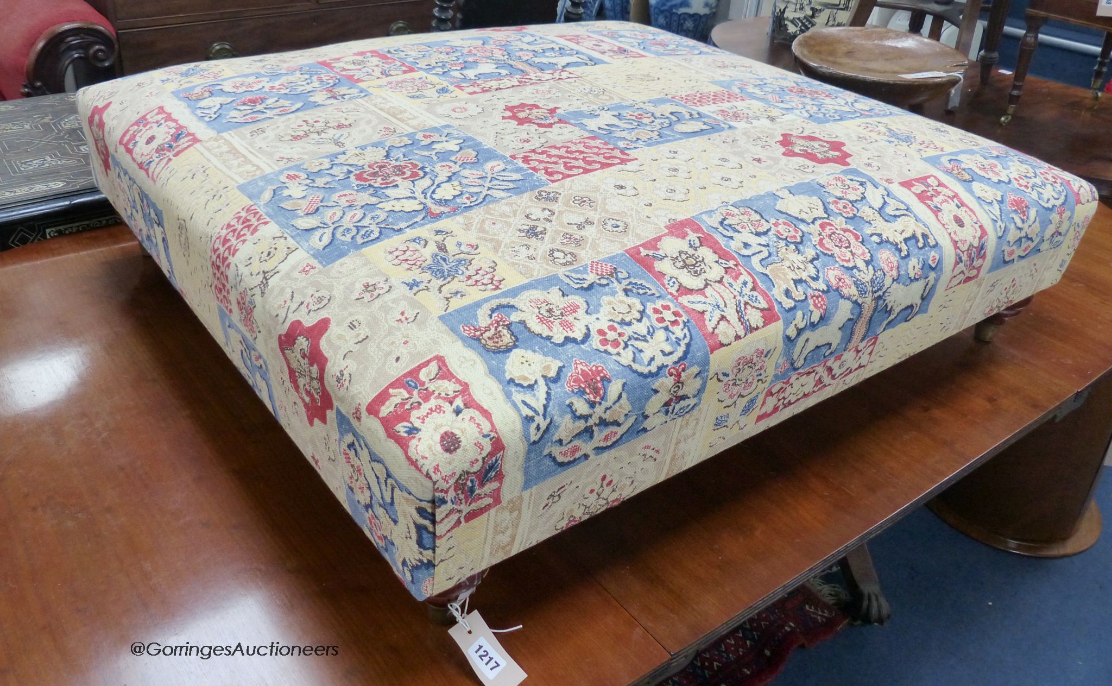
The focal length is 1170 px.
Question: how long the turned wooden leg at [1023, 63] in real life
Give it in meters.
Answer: 0.25 meters

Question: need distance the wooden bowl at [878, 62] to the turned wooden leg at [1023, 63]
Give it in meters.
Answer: 0.56 meters

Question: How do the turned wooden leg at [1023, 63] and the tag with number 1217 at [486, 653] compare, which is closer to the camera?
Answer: the tag with number 1217

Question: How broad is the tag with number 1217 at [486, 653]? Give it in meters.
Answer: 0.03 meters

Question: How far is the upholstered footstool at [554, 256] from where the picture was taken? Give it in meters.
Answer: 1.16 meters

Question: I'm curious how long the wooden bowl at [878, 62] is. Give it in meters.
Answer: 0.33 meters

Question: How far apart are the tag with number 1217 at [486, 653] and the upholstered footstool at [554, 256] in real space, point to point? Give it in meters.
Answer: 0.39 meters

